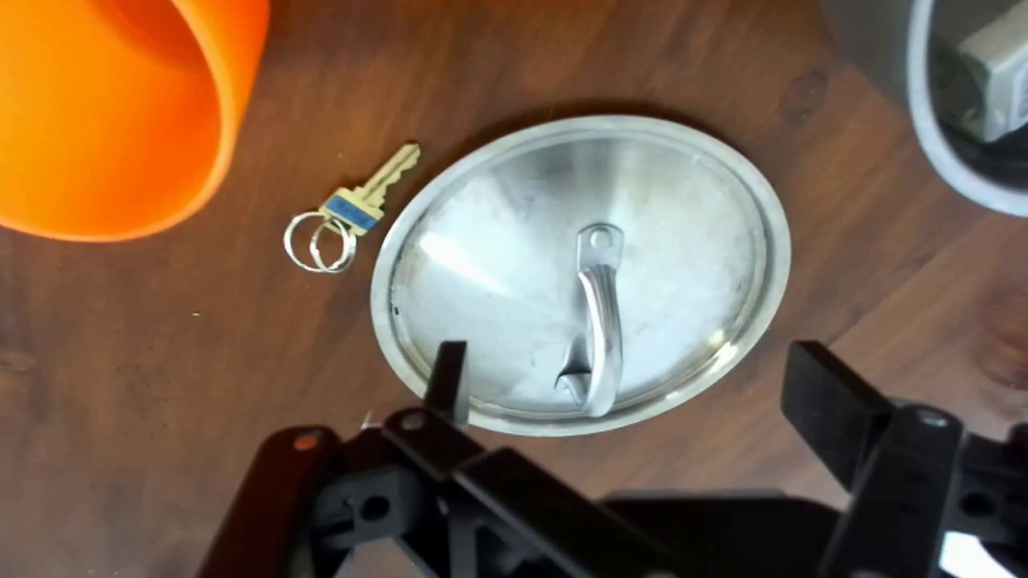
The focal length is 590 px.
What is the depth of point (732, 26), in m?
0.203
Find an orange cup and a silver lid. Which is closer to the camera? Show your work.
Orange cup: at (120, 120), depth ≈ 16.4 cm
Silver lid: at (507, 272), depth ≈ 26.1 cm
Depths: 16.4 < 26.1
Answer: orange cup
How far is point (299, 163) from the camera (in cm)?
22.0
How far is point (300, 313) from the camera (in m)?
0.267
